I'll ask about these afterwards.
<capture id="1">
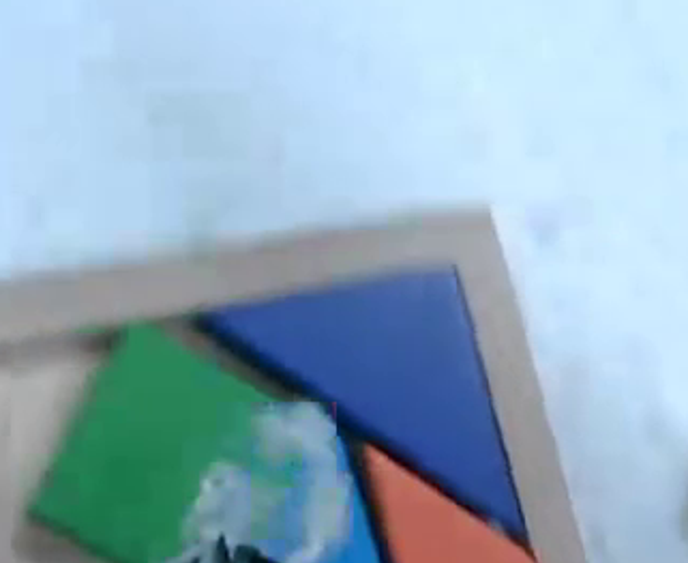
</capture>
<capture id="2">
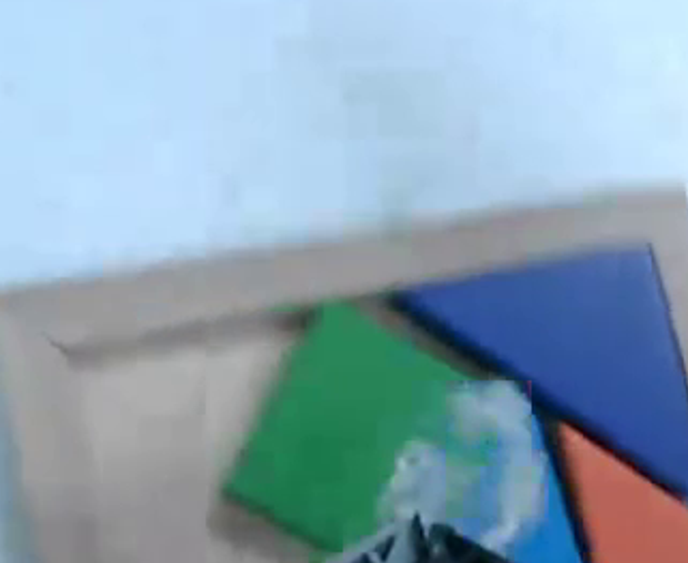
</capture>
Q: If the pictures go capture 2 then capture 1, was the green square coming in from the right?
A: Yes.
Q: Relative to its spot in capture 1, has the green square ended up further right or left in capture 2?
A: Right.
